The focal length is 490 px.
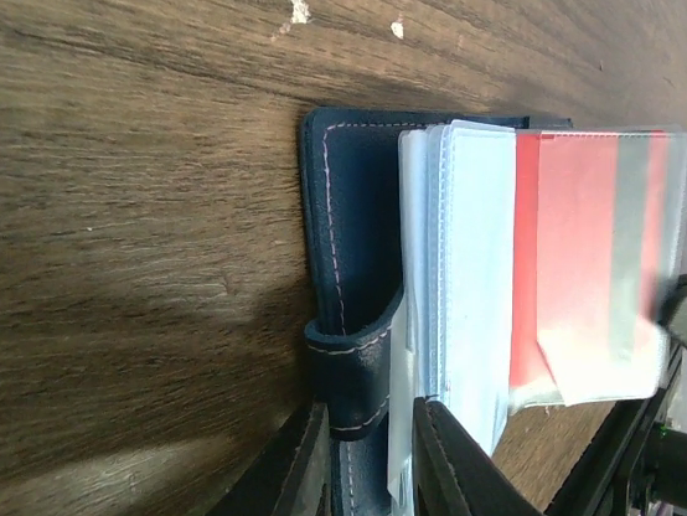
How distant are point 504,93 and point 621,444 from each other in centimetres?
31.8

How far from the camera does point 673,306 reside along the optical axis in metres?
0.155

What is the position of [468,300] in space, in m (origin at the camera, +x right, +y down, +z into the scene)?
(0.030, 0.010, 0.117)

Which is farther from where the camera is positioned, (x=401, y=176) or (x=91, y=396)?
(x=401, y=176)

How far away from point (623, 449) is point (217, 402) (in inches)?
15.17

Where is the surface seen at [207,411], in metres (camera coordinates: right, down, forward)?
(-0.023, 0.026, 0.085)

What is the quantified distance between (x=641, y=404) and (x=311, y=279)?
417mm

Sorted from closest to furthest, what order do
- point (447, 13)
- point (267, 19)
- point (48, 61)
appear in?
point (48, 61) < point (267, 19) < point (447, 13)

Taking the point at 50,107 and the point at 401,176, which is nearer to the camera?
the point at 50,107

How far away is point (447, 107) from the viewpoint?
0.447 feet

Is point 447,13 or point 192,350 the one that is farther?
point 447,13

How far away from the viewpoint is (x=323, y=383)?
9.3 centimetres

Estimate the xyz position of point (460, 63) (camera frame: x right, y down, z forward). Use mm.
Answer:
(34, -57, 140)

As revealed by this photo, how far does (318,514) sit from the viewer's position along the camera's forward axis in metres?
0.088

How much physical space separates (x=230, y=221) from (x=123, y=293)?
0.070ft

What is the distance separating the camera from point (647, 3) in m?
0.329

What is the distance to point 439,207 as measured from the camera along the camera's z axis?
0.328 feet

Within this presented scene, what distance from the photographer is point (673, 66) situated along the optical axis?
438 mm

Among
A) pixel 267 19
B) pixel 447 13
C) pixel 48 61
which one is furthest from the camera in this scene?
pixel 447 13

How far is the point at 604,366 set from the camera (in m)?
0.166

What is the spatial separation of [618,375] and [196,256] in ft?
0.506

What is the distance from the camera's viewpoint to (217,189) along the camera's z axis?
8.3cm

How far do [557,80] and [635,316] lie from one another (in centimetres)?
10.6
